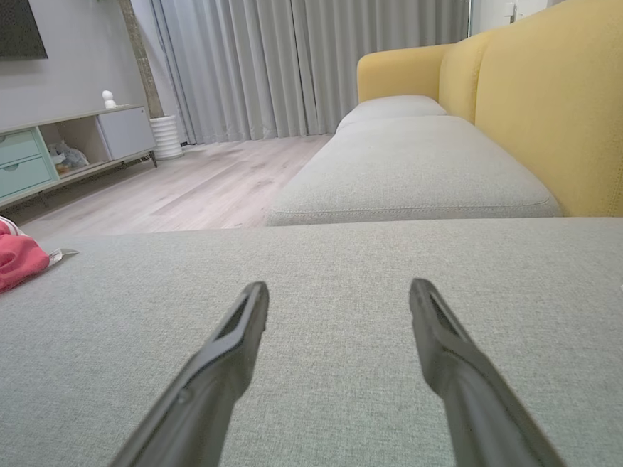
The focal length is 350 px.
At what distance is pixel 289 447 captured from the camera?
0.612ft

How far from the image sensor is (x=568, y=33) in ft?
2.15

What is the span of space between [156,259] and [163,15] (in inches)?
159.59

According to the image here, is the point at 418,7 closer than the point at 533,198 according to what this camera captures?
No

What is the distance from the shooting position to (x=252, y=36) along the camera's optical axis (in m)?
3.54

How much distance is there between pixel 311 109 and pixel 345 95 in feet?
1.22

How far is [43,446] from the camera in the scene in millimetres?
212

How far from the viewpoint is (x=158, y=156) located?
131.25 inches

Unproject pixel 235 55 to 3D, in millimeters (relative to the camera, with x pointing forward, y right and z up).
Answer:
(3642, -739, 1744)

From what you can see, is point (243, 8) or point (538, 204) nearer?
point (538, 204)

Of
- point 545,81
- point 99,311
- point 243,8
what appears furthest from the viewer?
point 243,8

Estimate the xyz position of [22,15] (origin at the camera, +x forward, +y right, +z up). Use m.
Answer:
(2.309, -1.798, 1.359)

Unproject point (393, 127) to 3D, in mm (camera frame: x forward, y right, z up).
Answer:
(1230, 285, 365)

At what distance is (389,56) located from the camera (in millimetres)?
2656

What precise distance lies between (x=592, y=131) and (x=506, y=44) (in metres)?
0.70

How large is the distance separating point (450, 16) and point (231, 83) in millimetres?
2156

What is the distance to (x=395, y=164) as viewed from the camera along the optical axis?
0.77 metres

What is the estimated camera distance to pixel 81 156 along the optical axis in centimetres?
256.7

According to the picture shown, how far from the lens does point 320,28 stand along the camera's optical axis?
339.2 centimetres

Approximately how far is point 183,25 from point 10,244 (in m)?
3.90

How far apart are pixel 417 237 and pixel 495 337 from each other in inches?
7.12

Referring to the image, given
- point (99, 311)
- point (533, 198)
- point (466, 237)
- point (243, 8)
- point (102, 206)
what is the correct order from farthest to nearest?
point (243, 8) > point (102, 206) > point (533, 198) > point (466, 237) > point (99, 311)

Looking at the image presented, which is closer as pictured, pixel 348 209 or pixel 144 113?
pixel 348 209
